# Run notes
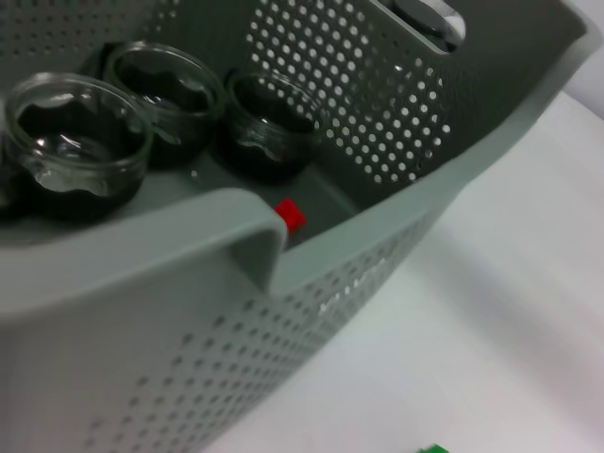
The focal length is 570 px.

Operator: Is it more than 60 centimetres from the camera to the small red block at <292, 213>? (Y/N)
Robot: N
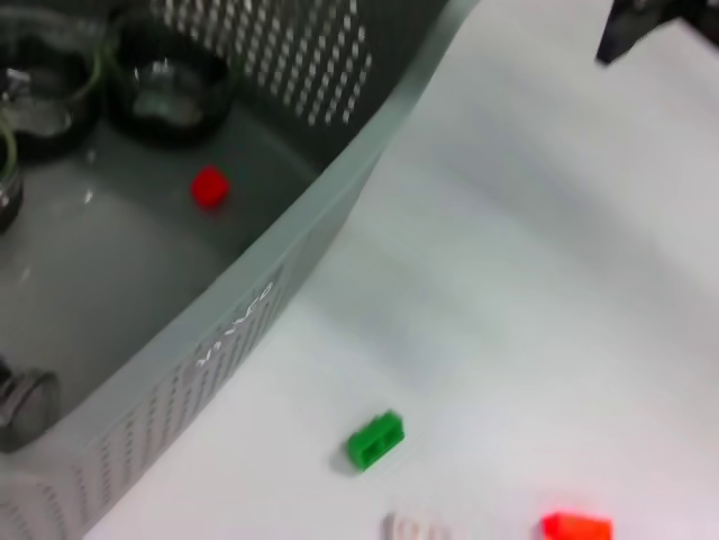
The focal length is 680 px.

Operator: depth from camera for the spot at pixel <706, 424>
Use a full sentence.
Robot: Seen from the camera, the spot at pixel <706, 424> lies at a depth of 43.0 centimetres.
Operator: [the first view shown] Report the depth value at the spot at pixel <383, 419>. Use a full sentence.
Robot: Looking through the camera, the spot at pixel <383, 419> is about 31.6 centimetres away.
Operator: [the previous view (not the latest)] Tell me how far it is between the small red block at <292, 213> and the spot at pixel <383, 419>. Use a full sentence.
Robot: The distance separating the small red block at <292, 213> and the spot at pixel <383, 419> is roughly 13.9 centimetres.
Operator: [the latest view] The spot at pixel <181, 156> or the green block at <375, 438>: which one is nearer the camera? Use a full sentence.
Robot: In the depth comparison of the spot at pixel <181, 156> and the green block at <375, 438>, the closer one is the green block at <375, 438>.
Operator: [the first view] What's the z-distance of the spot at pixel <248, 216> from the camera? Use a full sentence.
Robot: The image puts the spot at pixel <248, 216> at a depth of 9.3 centimetres.
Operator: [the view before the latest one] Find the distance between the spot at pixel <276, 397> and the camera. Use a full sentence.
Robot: The spot at pixel <276, 397> sits 29.9 centimetres from the camera.
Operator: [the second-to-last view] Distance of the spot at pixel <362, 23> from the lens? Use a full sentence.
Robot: The estimated depth of the spot at pixel <362, 23> from the camera is 38.4 centimetres.
